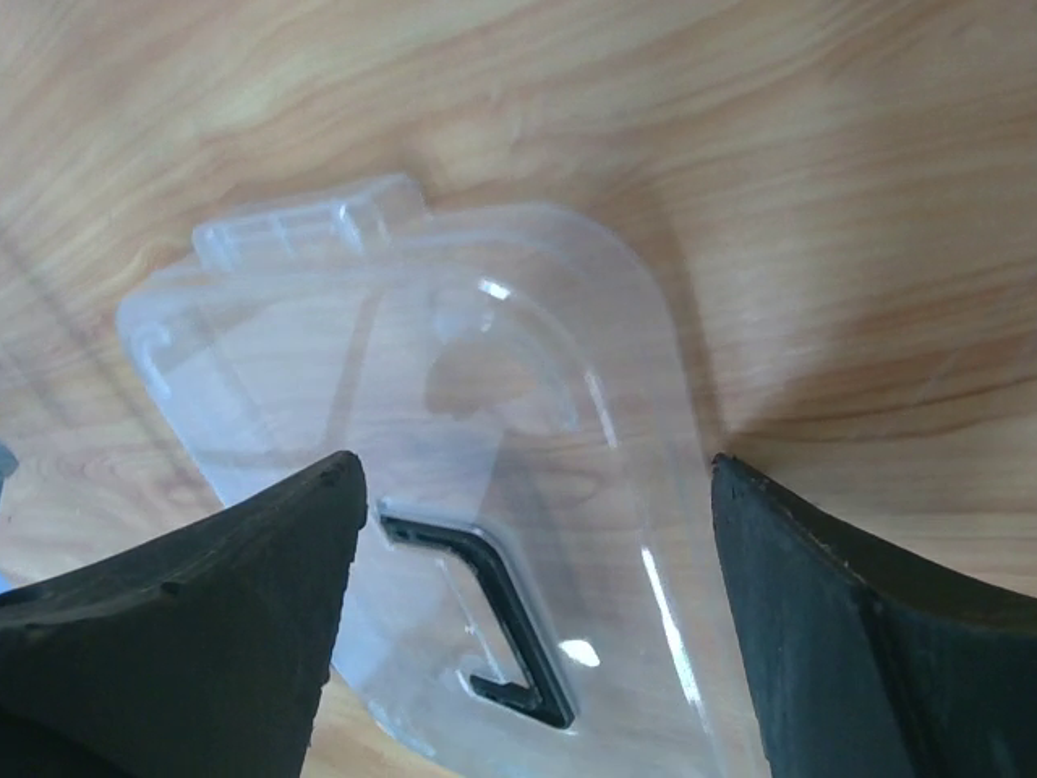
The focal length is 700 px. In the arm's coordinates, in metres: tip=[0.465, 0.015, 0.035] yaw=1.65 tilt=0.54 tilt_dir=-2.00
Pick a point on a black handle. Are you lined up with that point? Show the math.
Black handle: pixel (435, 535)
Spot straight below the gripper: (577, 424)
Error right in the image: about -0.052 m
Error up in the image: about -0.066 m
Image right, in the arm's axes = (cos(yaw), sin(yaw)) = (cos(1.65), sin(1.65)) = (-0.079, 0.997)
Image up, in the arm's axes = (-sin(yaw), cos(yaw)) = (-0.997, -0.079)
Move = error right * image right + error up * image up = -0.052 * (-0.079, 0.997) + (-0.066) * (-0.997, -0.079) = (0.070, -0.047) m
New position = tip + move = (0.465, 0.015) + (0.070, -0.047) = (0.535, -0.032) m
Length of the move = sqrt(0.070^2 + (-0.047)^2) = 0.084 m
Lined up (within 0.02 m)? 0.084 >= 0.02, so no
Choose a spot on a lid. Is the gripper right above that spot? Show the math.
Lid: pixel (439, 341)
Spot straight below the gripper: (577, 424)
Error right in the image: about -0.037 m
Error up in the image: about 0.013 m
Image right, in the arm's axes = (cos(yaw), sin(yaw)) = (cos(1.65), sin(1.65)) = (-0.079, 0.997)
Image up, in the arm's axes = (-sin(yaw), cos(yaw)) = (-0.997, -0.079)
Move = error right * image right + error up * image up = -0.037 * (-0.079, 0.997) + 0.013 * (-0.997, -0.079) = (-0.010, -0.038) m
New position = tip + move = (0.465, 0.015) + (-0.010, -0.038) = (0.455, -0.023) m
Length of the move = sqrt((-0.010)^2 + (-0.038)^2) = 0.039 m
Lined up (within 0.02 m)? 0.039 >= 0.02, so no
